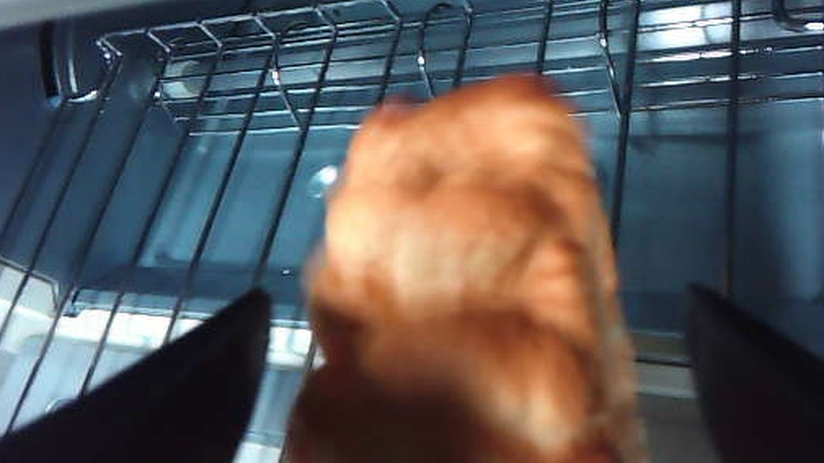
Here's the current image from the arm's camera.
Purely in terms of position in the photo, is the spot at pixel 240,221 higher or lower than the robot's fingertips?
In the photo, the spot at pixel 240,221 appears higher than the robot's fingertips.
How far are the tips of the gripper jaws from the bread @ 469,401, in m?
It's 0.022m.
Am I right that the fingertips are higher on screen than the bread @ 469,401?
Yes.
